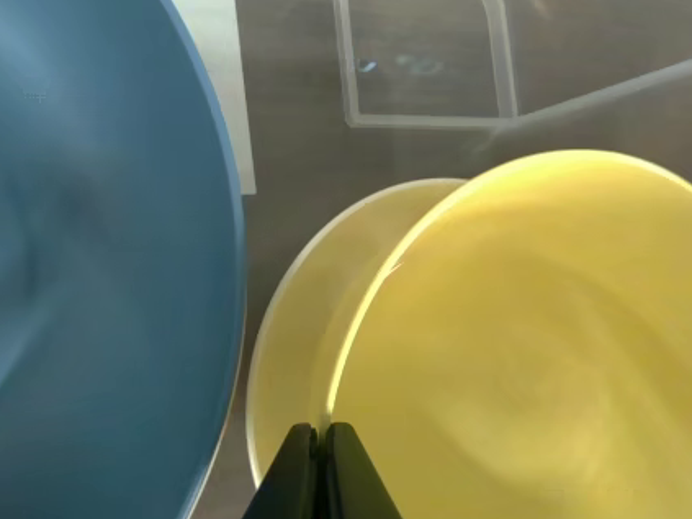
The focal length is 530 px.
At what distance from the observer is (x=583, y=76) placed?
248 millimetres

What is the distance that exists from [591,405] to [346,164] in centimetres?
11.3

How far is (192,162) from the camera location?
0.376 feet

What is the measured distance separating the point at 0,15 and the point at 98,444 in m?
0.103

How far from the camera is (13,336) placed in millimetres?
130

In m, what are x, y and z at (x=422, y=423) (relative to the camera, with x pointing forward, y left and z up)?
(0.149, -0.021, -0.046)

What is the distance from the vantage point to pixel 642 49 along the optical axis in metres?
0.265

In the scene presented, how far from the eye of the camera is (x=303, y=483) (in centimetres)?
7.0

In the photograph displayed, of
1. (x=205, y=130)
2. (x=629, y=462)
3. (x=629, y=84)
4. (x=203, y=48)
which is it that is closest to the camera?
(x=205, y=130)

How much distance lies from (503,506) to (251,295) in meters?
0.099

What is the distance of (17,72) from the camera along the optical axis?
0.126 meters

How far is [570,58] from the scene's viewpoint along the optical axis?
0.246 m

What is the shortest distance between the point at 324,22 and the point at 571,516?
7.17 inches

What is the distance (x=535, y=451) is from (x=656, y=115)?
0.194m

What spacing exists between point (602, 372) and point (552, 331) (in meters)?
0.018

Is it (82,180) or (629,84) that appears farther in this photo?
(629,84)

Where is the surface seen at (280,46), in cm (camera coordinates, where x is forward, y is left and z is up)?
(19.2, 2.4, 7.7)

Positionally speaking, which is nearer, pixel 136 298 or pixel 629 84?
pixel 136 298

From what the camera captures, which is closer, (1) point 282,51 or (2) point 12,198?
(2) point 12,198

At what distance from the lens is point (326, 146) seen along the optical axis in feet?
0.639

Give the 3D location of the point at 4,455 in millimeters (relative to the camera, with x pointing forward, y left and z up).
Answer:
(122, 81, -47)

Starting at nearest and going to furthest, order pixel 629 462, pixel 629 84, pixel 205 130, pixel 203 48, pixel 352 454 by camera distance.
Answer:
1. pixel 352 454
2. pixel 205 130
3. pixel 629 462
4. pixel 203 48
5. pixel 629 84

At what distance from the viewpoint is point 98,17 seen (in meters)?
0.115
